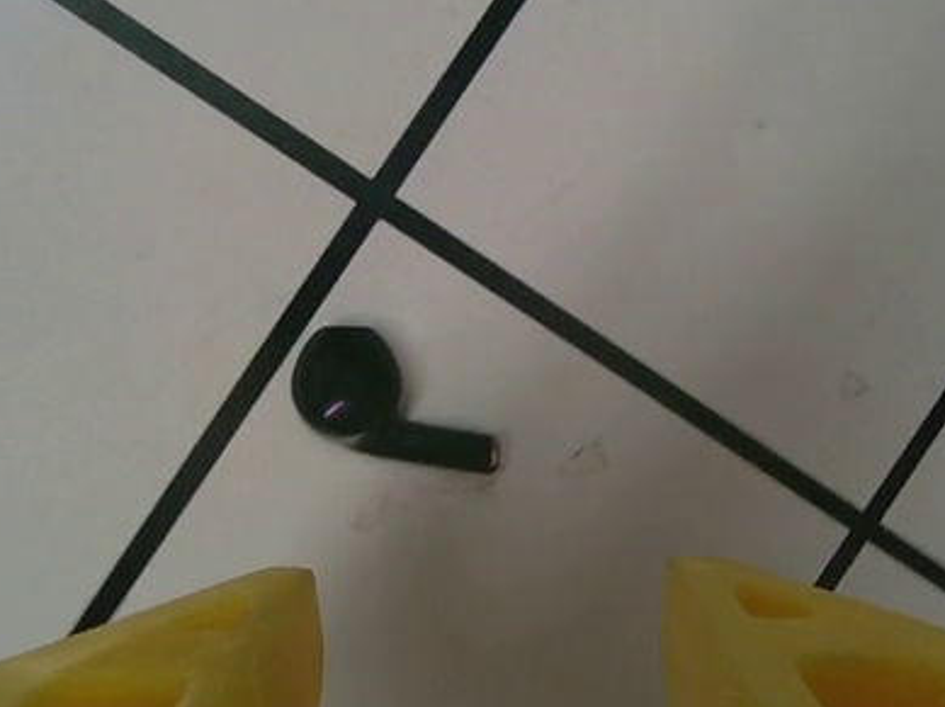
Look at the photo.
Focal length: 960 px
### If a robot misplaced the tile at (496, 693) onto the black earbud at (346, 368)'s location, which direction in the image fixes it, left or right?
right

### A graduated filter darkens the photo progressively toward its top edge. Which of the tile at (496, 693) or the black earbud at (346, 368) gets darkened more?
the black earbud

### Seen from in front of a backlit sign showing this photo, does the tile at (496, 693) appear to the left or right of the black earbud at (346, 368)?
right

